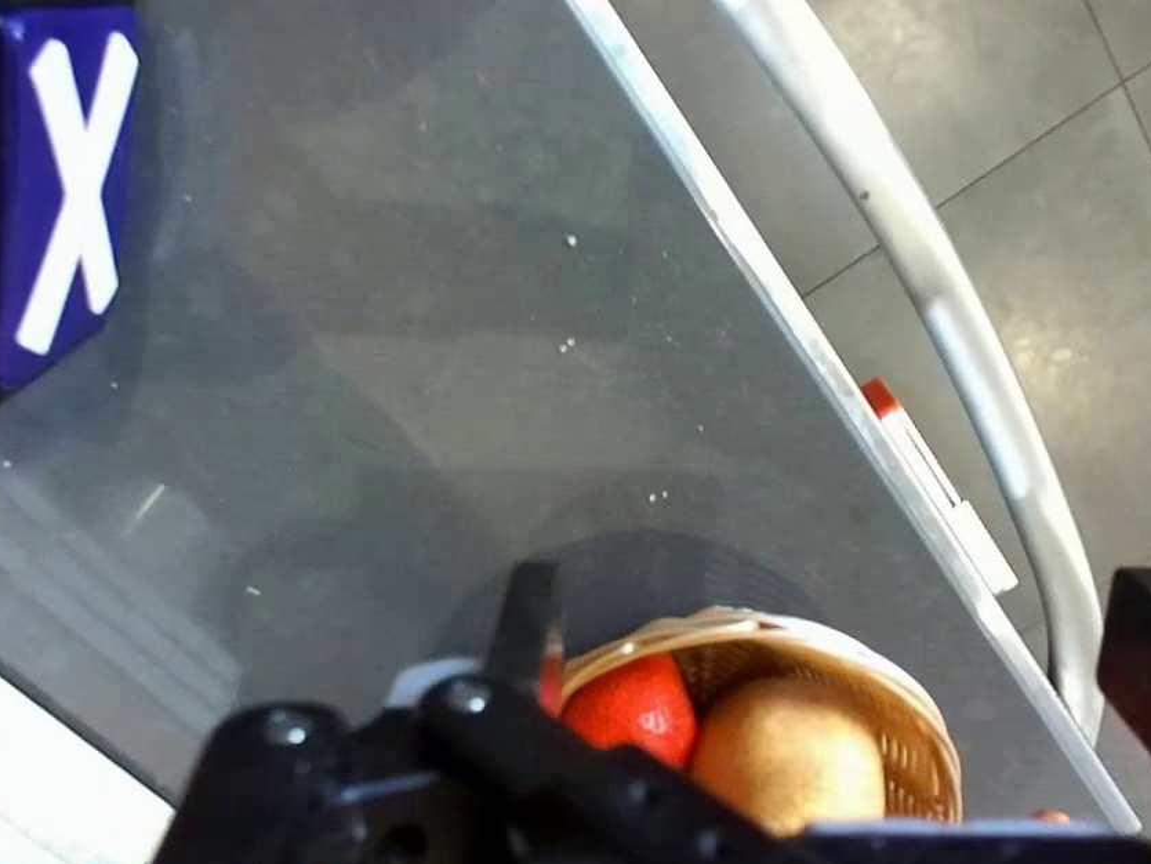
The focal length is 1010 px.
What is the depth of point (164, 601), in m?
0.336
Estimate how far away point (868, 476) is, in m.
0.329
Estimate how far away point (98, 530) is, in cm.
32.3
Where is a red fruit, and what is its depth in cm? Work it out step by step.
Location: (635, 711)
Edges: (581, 688), (696, 716)
Apparent size = √((696 − 581)² + (716 − 688)²) = 118 px
True size ≈ 3.9 cm
Depth = focal length × true size / apparent size = 1010 × 3.9 / 118 = 33.4 cm
